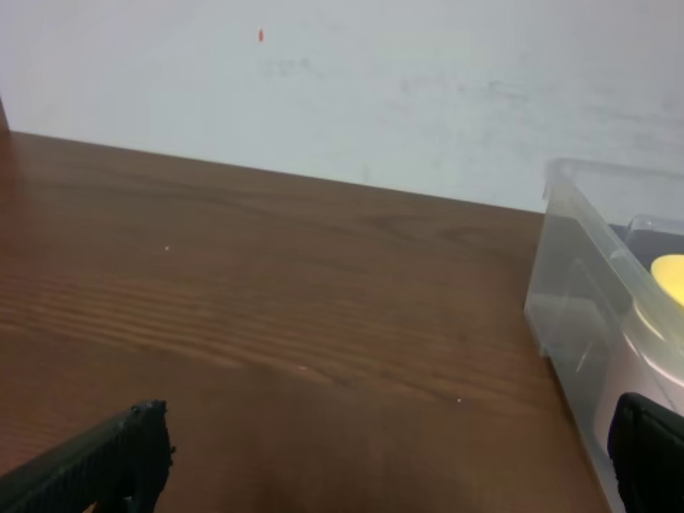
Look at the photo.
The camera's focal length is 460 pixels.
Prompt: Say how far point [299, 183] is from point [339, 54]. [mm] Leave out the unit.
Response: 165

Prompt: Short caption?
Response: Wooden tabletop beside a clear bin

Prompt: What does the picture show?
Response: A mostly bare dark brown wooden surface against a pale wall, with a clear plastic container holding a yellow-topped item on the right and black gripper fingers at the bottom corners.

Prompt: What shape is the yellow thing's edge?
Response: Its visible edge is rounded.

